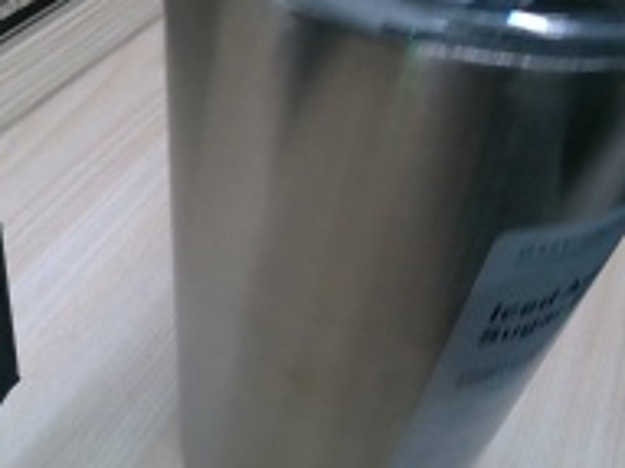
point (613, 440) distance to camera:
224 millimeters.
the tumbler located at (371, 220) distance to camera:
97 millimeters.
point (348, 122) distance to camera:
88 millimeters.
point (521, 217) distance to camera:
95 millimeters.
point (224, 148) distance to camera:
102 millimeters.
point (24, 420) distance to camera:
209 millimeters.
